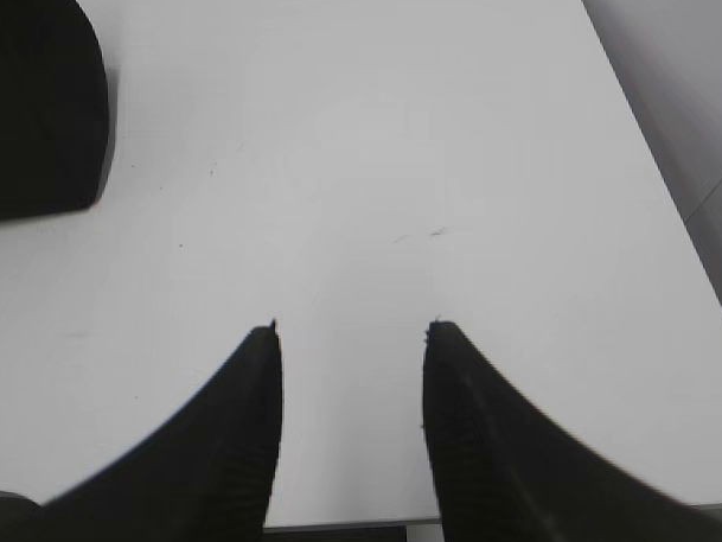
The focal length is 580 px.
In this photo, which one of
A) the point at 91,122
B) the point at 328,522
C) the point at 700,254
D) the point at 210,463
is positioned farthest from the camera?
the point at 700,254

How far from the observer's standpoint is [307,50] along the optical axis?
0.490 metres

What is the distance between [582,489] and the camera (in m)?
0.068

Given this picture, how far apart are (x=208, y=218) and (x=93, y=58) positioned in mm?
152

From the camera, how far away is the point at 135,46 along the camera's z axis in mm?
487

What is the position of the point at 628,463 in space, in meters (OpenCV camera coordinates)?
(0.147, 0.105, 0.326)

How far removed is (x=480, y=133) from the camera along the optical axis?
0.448m

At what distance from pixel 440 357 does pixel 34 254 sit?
362mm

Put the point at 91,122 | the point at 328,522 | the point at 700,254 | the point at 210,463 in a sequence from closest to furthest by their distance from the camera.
the point at 210,463, the point at 328,522, the point at 91,122, the point at 700,254

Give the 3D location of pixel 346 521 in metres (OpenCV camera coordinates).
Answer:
(-0.007, 0.130, 0.309)

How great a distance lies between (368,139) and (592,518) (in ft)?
1.315

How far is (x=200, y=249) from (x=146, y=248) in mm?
36

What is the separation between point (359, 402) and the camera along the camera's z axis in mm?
339

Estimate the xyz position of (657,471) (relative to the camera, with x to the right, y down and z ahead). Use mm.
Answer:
(162, 109, 324)

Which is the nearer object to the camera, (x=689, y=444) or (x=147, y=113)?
(x=689, y=444)

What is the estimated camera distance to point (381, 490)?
316 millimetres

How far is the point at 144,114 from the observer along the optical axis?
1.472ft

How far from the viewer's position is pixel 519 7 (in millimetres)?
530

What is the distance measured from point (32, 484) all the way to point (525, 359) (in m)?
0.282

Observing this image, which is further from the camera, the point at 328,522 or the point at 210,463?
the point at 328,522

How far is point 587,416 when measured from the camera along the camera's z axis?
338 millimetres

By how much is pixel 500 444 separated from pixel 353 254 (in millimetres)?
313

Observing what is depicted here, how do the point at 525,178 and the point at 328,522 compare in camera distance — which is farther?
the point at 525,178
